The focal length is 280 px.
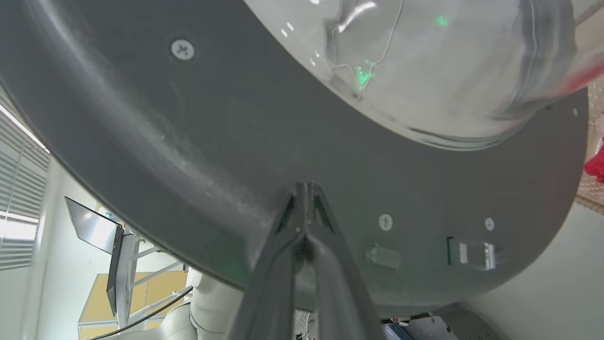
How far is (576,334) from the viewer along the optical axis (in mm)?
419

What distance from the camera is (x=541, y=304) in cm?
46.8

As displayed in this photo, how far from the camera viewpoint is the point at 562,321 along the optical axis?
1.437 ft

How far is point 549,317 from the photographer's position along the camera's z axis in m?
0.455

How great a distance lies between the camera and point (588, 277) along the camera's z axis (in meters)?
0.419

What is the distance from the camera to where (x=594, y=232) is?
422 mm

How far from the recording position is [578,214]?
17.45 inches

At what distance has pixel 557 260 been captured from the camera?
0.460 metres
